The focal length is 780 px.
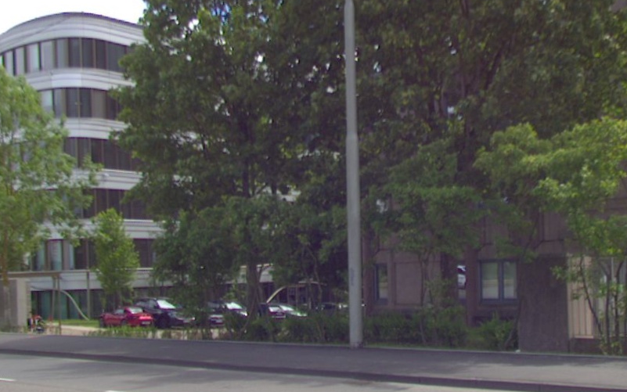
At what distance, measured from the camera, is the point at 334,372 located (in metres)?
13.3

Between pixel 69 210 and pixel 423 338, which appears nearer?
pixel 423 338

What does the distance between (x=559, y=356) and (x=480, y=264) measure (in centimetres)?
1673

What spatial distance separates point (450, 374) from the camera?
481 inches

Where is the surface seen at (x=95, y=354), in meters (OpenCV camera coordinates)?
(-5.26, 3.71, 18.58)

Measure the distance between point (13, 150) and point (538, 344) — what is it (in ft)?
81.5

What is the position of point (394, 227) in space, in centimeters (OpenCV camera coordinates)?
(187, 71, 1788)

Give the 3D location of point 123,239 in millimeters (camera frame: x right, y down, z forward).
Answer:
(-11558, 2622, 47480)

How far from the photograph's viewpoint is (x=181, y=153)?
2407 cm

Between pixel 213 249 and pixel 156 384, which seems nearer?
pixel 156 384

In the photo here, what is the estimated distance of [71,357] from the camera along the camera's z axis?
1854cm

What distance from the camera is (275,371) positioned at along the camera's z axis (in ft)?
46.1

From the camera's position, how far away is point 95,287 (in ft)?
180

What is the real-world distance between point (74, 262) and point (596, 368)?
158ft

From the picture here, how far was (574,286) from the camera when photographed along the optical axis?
1702cm

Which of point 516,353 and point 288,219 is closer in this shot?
point 516,353

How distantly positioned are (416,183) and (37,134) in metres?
19.0

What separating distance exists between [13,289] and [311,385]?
24860 mm

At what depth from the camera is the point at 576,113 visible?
19.7m

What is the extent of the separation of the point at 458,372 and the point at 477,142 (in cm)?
833

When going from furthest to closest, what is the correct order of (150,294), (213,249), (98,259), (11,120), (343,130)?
1. (150,294)
2. (98,259)
3. (11,120)
4. (213,249)
5. (343,130)

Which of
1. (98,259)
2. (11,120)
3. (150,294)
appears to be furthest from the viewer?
(150,294)

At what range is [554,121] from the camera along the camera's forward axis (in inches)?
702
